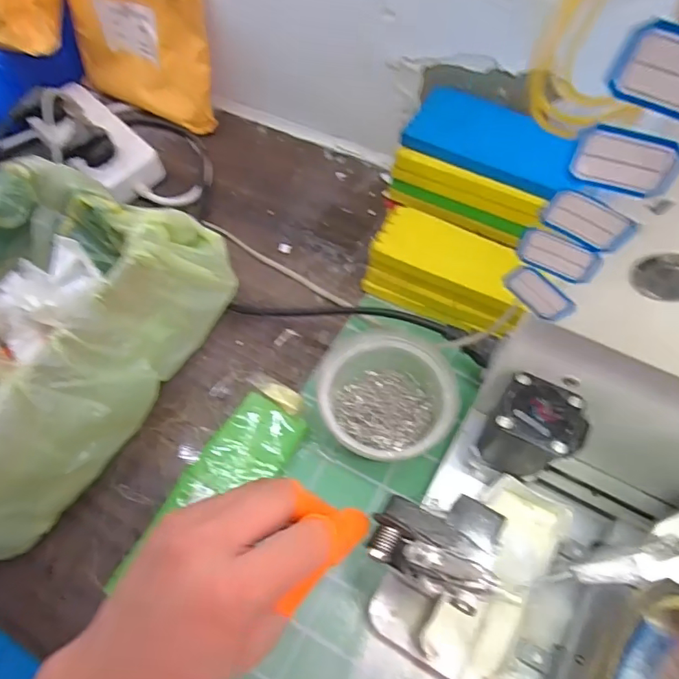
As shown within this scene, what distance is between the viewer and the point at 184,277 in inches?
14.97

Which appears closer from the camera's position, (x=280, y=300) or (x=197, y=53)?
(x=280, y=300)

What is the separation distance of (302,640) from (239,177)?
44.0 centimetres

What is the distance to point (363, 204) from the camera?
52.2 cm

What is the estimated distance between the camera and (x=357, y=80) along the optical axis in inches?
20.04

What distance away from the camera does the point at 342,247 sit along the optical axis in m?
0.492

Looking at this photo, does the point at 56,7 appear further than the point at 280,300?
Yes

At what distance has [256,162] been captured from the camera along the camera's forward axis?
55.0cm

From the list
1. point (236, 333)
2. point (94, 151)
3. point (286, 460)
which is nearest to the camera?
point (286, 460)

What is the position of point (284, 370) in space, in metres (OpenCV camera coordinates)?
(-0.048, 0.027, 0.418)

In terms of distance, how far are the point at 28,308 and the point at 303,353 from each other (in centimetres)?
21.7

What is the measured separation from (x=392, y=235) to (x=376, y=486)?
0.208 metres

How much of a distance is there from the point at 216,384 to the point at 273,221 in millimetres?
185

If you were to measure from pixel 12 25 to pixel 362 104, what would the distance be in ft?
1.141

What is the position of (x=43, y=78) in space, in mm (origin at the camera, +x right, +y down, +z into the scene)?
(-322, -281, 549)

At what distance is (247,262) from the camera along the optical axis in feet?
1.561

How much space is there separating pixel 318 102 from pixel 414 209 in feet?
0.613

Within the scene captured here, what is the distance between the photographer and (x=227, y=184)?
531 millimetres

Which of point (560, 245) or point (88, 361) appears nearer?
point (560, 245)

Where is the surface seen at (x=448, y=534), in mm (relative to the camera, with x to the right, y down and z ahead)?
(51, 92, 230)

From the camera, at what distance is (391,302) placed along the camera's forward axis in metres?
0.459

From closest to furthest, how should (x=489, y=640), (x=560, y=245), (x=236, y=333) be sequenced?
(x=560, y=245)
(x=489, y=640)
(x=236, y=333)

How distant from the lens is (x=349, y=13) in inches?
18.83
